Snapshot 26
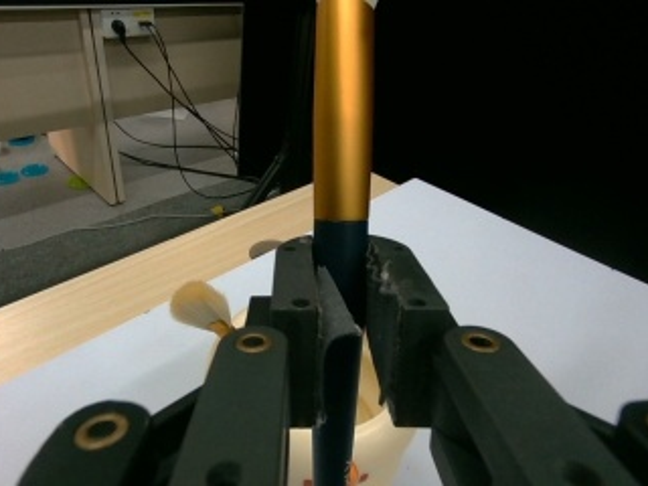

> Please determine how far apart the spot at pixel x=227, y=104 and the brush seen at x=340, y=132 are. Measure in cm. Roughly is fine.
229cm
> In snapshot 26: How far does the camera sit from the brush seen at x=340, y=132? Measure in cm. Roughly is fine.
8cm
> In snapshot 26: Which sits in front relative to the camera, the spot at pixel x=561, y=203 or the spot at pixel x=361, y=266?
the spot at pixel x=361, y=266
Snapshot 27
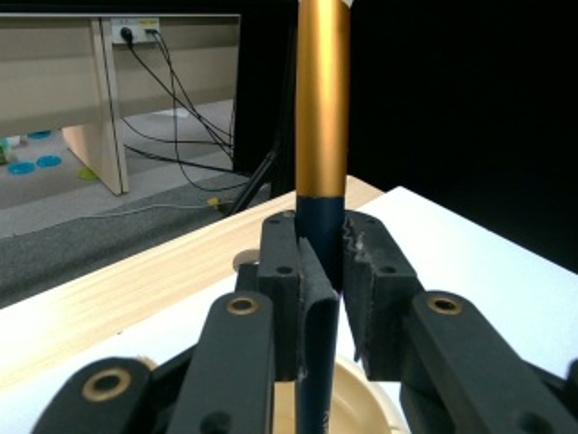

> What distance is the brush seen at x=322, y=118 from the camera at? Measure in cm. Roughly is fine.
8cm
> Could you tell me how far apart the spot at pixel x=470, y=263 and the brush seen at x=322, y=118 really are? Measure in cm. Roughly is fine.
39cm
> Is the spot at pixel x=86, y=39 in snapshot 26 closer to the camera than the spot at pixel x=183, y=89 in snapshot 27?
yes
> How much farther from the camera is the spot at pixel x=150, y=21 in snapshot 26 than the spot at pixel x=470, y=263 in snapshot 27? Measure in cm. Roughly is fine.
95cm
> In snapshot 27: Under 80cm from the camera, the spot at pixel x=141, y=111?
no
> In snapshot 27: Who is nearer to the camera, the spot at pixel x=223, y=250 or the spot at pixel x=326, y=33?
the spot at pixel x=326, y=33
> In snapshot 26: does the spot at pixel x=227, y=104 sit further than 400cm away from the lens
no
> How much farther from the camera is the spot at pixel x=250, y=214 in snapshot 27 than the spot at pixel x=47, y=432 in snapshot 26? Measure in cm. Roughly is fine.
23cm
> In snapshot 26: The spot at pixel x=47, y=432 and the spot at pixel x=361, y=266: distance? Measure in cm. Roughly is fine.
26cm
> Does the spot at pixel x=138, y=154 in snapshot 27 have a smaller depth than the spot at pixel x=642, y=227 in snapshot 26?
no
